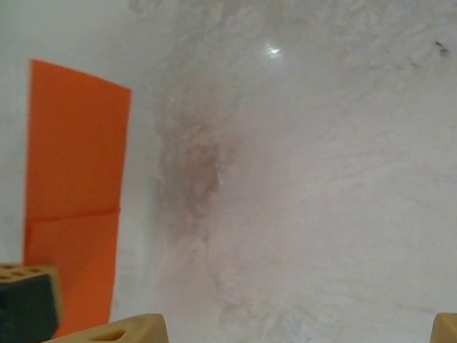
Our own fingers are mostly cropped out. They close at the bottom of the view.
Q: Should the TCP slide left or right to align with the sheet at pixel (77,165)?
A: That's left.
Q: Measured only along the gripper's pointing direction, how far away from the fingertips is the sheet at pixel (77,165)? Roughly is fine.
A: I'd say 0.20 m.
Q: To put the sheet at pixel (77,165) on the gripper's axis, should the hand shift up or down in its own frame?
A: Move the gripper down.
